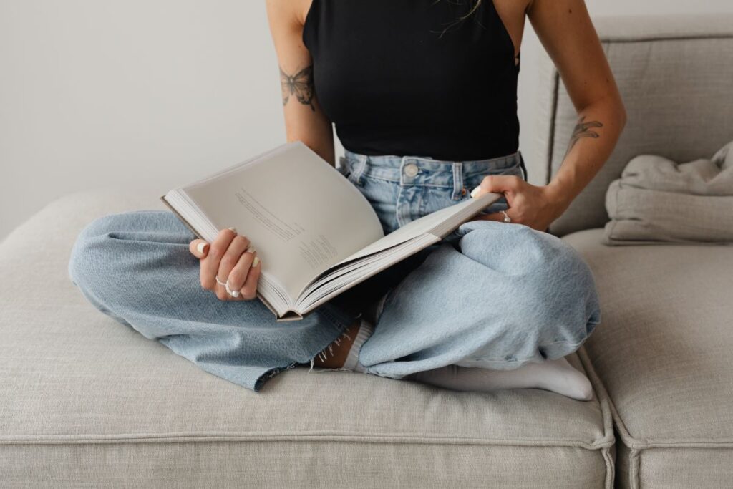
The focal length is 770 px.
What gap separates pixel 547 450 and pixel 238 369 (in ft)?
1.35

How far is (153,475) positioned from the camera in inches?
37.6

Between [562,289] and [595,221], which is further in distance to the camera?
[595,221]

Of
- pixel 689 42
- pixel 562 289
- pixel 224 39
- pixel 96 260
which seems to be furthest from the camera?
pixel 224 39

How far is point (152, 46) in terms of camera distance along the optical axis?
73.8 inches

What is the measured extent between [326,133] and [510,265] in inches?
20.7

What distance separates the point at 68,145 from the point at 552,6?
1335mm

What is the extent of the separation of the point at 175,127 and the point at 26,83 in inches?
14.8

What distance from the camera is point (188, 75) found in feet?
6.24

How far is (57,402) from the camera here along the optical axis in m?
0.98

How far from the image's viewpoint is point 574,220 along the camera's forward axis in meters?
1.61

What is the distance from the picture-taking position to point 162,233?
1155mm

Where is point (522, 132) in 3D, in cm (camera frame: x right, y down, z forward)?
(40, -28, 197)

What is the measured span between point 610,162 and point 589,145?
13.9 inches

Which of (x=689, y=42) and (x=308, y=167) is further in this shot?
(x=689, y=42)

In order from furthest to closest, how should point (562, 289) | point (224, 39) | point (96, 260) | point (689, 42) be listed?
point (224, 39)
point (689, 42)
point (96, 260)
point (562, 289)

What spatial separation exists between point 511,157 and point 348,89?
28cm

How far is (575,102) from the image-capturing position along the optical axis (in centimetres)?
128

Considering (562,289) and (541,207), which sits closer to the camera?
(562,289)

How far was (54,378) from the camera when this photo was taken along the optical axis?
1.01 m

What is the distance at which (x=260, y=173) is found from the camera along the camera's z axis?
108 centimetres

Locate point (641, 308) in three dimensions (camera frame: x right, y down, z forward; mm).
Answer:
(428, 99, 1202)

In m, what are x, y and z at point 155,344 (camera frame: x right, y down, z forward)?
(-0.30, 0.14, 1.11)
